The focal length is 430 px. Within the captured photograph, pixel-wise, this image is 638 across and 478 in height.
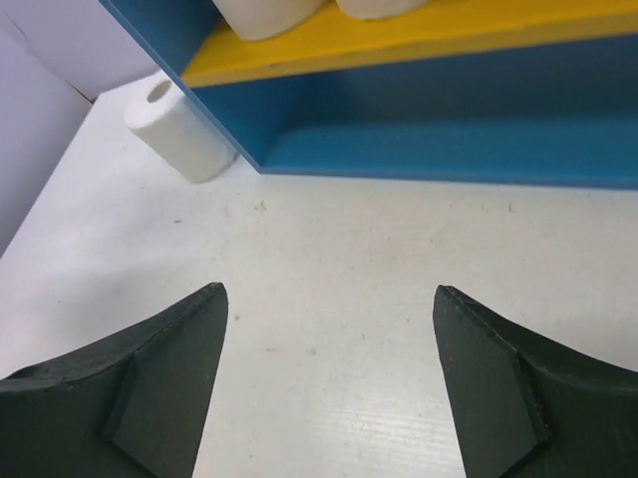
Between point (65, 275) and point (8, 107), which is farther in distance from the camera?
point (8, 107)

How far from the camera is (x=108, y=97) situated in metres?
0.87

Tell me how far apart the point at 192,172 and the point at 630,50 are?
0.46 meters

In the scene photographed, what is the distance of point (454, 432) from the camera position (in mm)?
268

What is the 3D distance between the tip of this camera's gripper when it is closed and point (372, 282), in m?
0.21

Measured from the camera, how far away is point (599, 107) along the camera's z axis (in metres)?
0.33

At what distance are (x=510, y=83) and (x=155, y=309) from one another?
1.378ft

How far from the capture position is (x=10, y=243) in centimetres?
73.4

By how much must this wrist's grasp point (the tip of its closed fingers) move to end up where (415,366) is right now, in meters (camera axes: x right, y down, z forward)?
(0.065, 0.072, 0.153)

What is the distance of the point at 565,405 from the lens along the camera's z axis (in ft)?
0.21

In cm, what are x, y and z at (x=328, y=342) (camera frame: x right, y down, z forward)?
(0.8, 8.3, 34.7)

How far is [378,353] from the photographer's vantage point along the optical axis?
321 mm

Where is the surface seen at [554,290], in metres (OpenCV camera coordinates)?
(0.159, 0.035, 0.283)

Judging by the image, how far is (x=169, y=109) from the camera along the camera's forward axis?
18.58 inches

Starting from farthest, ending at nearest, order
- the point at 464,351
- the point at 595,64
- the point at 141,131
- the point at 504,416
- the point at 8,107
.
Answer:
the point at 8,107, the point at 141,131, the point at 595,64, the point at 464,351, the point at 504,416

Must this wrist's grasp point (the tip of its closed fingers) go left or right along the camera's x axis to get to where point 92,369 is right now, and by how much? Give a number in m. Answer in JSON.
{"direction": "left", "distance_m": 0.043}

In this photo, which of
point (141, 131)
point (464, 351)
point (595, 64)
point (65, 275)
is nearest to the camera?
point (464, 351)

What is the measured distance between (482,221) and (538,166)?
0.06 metres

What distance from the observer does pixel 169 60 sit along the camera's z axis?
38.8 centimetres

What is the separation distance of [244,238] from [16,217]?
1.873 ft

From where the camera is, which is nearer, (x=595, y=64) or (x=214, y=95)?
(x=595, y=64)

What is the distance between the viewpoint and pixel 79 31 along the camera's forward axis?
77.1cm

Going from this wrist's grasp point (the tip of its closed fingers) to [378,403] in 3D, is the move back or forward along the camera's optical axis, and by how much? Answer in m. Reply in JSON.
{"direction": "forward", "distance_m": 0.153}

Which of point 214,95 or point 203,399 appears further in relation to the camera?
point 214,95

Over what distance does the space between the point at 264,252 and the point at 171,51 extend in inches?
7.94

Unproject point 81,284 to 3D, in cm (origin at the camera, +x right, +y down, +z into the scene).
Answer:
(-30.3, 5.8, 56.4)

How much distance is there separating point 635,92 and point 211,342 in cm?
36.3
